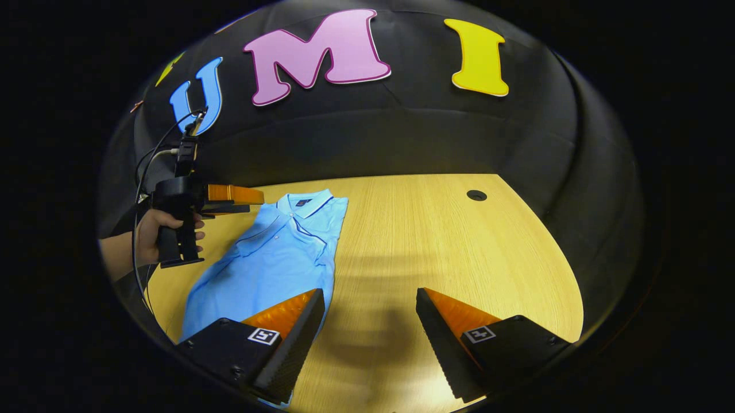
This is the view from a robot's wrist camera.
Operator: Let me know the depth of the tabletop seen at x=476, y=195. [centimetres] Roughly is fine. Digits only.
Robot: 39
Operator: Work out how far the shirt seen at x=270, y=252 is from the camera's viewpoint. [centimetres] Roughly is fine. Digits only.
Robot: 33
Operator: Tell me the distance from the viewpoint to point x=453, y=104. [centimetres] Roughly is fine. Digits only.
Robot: 34
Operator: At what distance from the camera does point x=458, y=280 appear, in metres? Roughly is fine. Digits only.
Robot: 0.22
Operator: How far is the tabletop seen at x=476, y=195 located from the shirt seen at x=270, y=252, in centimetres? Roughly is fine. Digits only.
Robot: 49
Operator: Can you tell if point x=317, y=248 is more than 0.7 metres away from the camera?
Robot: no
